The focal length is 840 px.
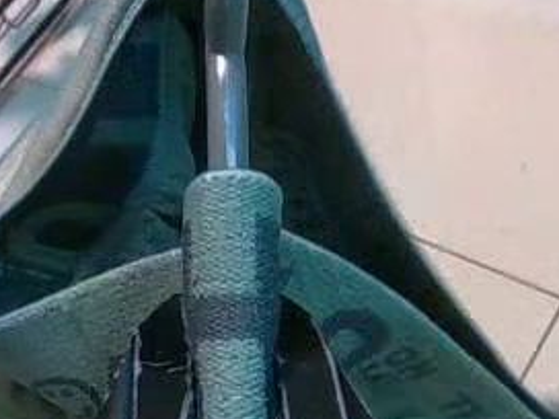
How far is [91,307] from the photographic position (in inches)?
4.53

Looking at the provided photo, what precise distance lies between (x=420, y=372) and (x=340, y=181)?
0.032 metres

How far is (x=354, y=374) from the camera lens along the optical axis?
0.130 meters

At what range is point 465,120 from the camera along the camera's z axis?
100.3 cm

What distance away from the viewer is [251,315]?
0.083 m

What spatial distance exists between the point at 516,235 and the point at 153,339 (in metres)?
0.871

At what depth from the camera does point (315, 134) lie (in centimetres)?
13.3

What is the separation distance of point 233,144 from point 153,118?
0.124 ft

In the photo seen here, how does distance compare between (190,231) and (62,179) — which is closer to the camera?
(190,231)

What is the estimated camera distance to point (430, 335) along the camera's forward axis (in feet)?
0.410

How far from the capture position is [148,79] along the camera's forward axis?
125 millimetres

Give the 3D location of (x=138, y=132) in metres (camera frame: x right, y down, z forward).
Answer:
(-0.022, -0.012, 0.129)

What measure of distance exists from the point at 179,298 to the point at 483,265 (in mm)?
846

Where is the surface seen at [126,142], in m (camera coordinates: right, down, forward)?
(-0.024, -0.011, 0.129)

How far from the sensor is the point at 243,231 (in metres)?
0.084

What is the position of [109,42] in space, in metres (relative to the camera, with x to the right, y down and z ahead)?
(-0.025, -0.025, 0.118)

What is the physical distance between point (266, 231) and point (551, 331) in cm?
82.4

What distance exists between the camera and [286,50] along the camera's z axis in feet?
0.412

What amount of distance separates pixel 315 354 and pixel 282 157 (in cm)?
5.1
